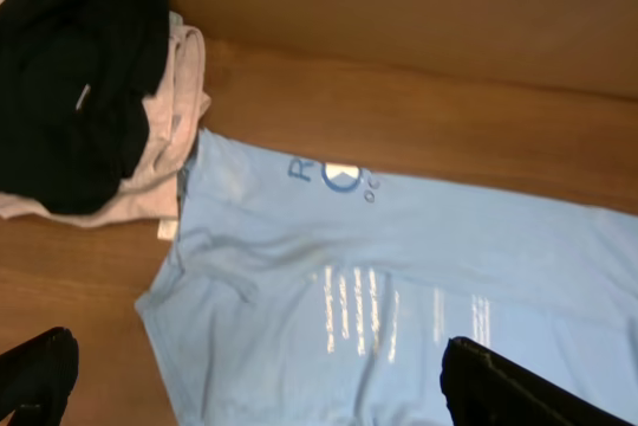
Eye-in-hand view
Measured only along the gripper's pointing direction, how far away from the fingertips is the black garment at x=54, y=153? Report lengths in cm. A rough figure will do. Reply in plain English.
Along the tool axis, the black garment at x=54, y=153 sits beyond the tool tip by 30cm.
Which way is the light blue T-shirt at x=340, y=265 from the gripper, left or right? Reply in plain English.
The light blue T-shirt lies to the gripper's right.
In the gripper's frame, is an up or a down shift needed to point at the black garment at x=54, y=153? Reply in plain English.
In the tool frame, pointing straight at the black garment at x=54, y=153 requires the gripper to move down.
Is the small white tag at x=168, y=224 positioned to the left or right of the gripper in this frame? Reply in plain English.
With the gripper as reference, the small white tag at x=168, y=224 sits to the left.
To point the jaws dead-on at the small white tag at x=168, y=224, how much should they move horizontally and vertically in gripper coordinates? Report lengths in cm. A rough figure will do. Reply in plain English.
Aligning the claw with the small white tag at x=168, y=224 in the gripper's frame takes 12cm to the left and 16cm down.
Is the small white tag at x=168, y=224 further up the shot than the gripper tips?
Yes.
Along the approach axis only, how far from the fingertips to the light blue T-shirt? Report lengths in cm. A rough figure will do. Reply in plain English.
Along the tool axis, the light blue T-shirt sits beyond the tool tip by 36cm.
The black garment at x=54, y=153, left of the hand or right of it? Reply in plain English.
In the photo, the black garment at x=54, y=153 is found to the left of the gripper.
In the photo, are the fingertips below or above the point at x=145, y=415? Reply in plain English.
The fingertips appear above the point at x=145, y=415 in the photo.
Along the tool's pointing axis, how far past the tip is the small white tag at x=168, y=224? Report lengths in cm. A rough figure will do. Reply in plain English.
The approach-axis offset between the TCP and the small white tag at x=168, y=224 is 37cm.
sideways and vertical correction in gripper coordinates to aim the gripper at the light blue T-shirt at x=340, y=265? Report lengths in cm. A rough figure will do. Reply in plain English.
The sideways and vertical offset from the gripper's axis to the light blue T-shirt at x=340, y=265 is 10cm to the right and 21cm down.
